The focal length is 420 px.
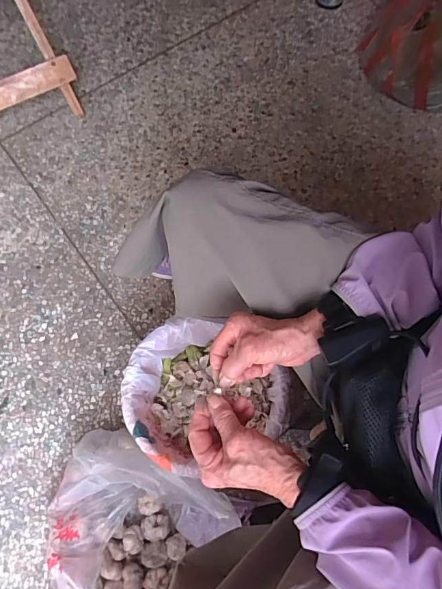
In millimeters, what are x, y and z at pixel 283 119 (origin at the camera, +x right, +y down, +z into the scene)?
(156, -434, 1056)

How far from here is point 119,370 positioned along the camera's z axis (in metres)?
0.87

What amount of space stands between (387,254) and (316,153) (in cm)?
67.1

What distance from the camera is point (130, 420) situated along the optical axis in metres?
0.63

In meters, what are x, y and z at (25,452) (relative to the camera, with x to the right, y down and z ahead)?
(-0.382, 0.312, 0.830)

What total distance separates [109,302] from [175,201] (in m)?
0.53

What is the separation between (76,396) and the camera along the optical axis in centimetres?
85.9

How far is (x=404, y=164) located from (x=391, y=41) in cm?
26.5

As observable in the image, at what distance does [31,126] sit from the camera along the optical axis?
108.4 cm

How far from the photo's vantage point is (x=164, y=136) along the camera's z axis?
1051mm

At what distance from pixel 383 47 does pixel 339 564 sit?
1044 millimetres

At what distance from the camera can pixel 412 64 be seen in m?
0.95

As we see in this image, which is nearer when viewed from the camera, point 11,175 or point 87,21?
point 11,175

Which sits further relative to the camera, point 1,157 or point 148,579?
point 1,157

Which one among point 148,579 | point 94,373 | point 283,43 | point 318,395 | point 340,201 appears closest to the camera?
point 318,395

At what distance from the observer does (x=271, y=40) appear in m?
1.14

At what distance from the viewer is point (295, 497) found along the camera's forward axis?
38.4 centimetres

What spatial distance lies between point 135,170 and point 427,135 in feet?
2.35

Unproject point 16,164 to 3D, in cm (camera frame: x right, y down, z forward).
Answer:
(-49.1, -31.2, 105.1)

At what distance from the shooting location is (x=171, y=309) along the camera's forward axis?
90.8 cm

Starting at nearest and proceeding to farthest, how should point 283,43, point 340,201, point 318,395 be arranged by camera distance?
point 318,395 → point 340,201 → point 283,43

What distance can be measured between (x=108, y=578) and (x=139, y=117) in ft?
3.30

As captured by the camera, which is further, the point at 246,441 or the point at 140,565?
the point at 140,565
